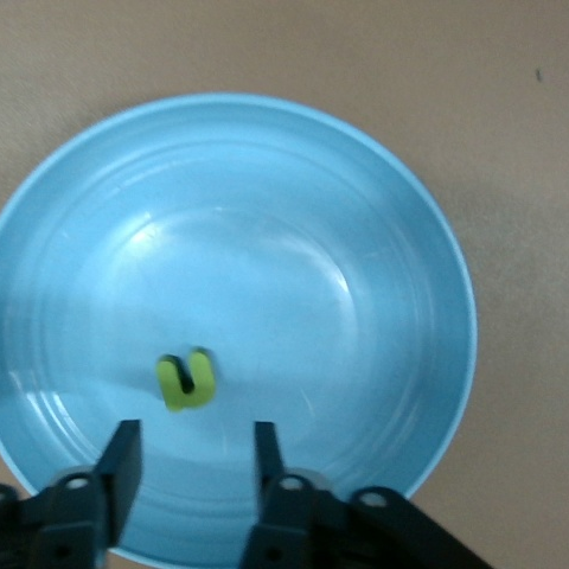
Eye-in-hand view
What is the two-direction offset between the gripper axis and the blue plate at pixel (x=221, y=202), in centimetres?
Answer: right: 0.9 centimetres, up: 9.5 centimetres
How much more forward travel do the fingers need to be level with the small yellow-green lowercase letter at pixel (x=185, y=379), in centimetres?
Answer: 4.0 centimetres
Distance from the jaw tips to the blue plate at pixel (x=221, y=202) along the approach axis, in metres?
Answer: 0.030 metres
